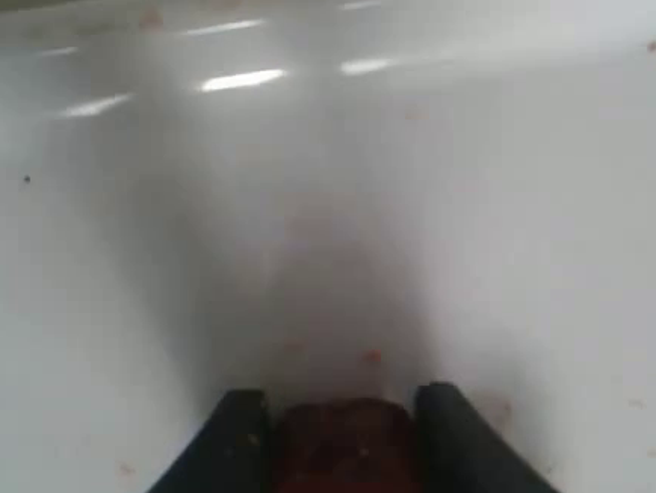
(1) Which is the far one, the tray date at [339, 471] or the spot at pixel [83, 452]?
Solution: The spot at pixel [83, 452] is the farther one.
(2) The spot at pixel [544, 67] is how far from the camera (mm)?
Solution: Estimated at 124 millimeters.
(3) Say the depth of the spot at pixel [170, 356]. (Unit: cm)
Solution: It's roughly 12.4 centimeters from the lens.
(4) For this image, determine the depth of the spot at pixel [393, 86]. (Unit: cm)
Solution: Roughly 12.2 centimeters from the viewpoint.
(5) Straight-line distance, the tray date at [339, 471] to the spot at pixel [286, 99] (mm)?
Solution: Roughly 58 millimeters.
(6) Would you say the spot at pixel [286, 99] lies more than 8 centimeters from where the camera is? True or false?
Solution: true
